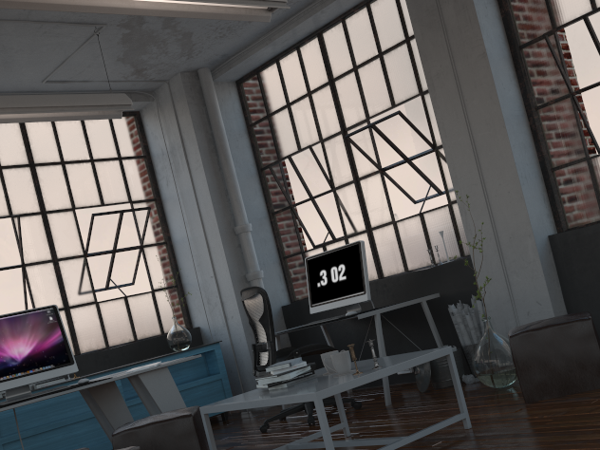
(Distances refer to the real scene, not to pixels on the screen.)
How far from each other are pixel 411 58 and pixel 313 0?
0.97 metres

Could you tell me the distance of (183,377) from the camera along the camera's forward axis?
7.61 metres

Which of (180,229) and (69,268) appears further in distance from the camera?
(180,229)

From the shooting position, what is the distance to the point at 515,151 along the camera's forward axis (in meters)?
5.89

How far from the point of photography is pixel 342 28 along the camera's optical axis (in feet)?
24.1

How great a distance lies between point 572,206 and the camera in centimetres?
592

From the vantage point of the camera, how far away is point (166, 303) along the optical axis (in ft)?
27.3

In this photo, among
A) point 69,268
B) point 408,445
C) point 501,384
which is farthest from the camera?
point 69,268

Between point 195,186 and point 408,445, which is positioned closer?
point 408,445

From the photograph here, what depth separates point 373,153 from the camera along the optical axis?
706cm

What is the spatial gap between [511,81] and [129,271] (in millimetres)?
4228

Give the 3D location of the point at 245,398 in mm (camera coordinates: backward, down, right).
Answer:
(-4347, 905, -285)

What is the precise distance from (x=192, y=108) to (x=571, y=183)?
369cm

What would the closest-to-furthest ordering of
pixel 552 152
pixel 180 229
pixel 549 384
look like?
pixel 549 384
pixel 552 152
pixel 180 229

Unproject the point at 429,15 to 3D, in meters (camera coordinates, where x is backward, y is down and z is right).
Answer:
(-6.25, -1.52, 0.94)

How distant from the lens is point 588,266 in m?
5.70

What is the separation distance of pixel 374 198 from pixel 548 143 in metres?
1.74

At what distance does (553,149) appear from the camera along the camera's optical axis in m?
5.98

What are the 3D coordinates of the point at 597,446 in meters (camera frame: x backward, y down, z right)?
(-3.33, 0.89, 1.20)

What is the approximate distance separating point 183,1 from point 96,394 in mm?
2888

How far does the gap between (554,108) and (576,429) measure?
2861 mm

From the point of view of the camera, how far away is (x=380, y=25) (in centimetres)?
703

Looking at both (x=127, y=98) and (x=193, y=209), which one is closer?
(x=127, y=98)
